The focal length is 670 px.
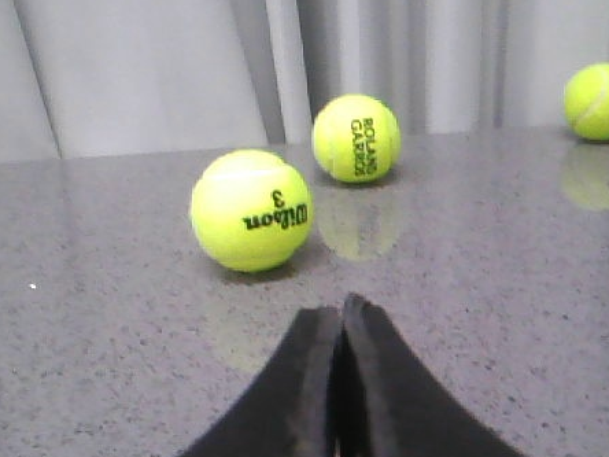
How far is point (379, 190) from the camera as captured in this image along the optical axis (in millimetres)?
509

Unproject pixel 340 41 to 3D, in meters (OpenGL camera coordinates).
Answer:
(0.035, 0.178, -0.634)

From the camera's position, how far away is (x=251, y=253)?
0.364m

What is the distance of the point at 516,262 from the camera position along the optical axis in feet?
1.238

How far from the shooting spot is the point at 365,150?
490 millimetres

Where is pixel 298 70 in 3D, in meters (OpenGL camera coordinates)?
(-0.006, 0.150, -0.634)

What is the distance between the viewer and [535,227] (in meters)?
0.422

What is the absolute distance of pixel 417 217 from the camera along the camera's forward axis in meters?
0.453

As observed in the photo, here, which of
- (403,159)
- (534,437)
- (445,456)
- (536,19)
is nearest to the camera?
(445,456)

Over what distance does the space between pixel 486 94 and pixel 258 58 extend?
9.00 inches

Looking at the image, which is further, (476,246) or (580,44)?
(580,44)

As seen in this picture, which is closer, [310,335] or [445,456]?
[445,456]

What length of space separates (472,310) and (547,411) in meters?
0.080

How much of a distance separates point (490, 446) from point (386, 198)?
1.388ft

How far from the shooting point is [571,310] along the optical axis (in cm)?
32.4

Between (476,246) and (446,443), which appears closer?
(446,443)

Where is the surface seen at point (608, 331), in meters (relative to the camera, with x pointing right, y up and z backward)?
(0.139, -0.047, -0.305)

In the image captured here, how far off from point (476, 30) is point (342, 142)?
228mm

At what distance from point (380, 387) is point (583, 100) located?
1.762 ft

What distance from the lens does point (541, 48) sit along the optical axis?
631mm

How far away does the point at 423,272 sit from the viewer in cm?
37.4

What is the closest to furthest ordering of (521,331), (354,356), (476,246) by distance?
(354,356), (521,331), (476,246)

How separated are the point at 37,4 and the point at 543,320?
0.517 metres
